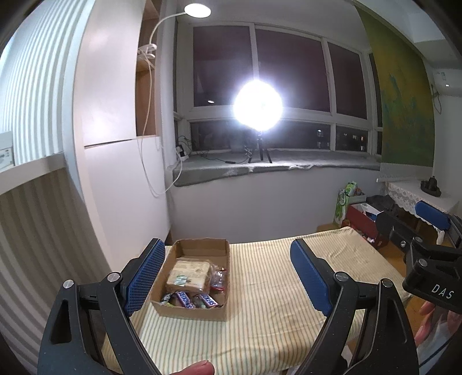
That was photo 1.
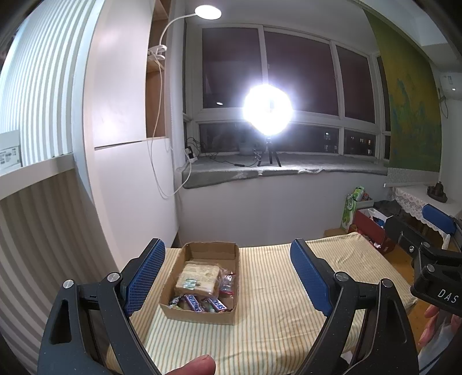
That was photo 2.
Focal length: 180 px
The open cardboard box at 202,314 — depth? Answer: 285 mm
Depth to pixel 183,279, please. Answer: 382 mm
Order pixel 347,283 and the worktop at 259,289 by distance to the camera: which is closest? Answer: pixel 347,283
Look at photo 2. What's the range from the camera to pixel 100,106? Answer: 294 mm
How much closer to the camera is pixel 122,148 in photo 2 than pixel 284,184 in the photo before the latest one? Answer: 557 mm
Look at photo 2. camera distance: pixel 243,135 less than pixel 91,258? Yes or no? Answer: no
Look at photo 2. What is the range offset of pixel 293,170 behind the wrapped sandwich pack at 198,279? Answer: 551 mm
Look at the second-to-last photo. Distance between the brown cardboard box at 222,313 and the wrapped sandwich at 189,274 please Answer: 125 mm
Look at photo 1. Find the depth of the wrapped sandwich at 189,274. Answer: 375 mm
